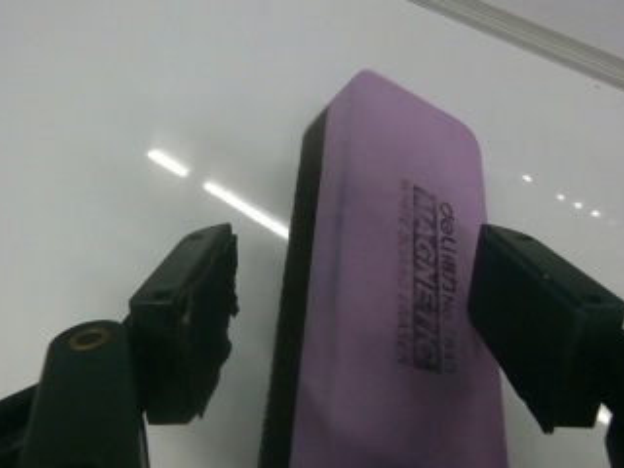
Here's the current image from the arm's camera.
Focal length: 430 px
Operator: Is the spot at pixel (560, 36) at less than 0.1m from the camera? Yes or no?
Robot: No
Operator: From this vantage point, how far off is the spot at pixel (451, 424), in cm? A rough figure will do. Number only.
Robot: 8
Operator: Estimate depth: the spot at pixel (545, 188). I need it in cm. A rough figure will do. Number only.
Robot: 16
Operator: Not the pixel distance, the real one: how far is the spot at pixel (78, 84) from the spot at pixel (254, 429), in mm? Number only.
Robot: 146
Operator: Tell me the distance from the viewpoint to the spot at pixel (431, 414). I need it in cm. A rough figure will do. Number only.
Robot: 8
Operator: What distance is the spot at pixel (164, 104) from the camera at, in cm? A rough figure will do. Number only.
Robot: 17
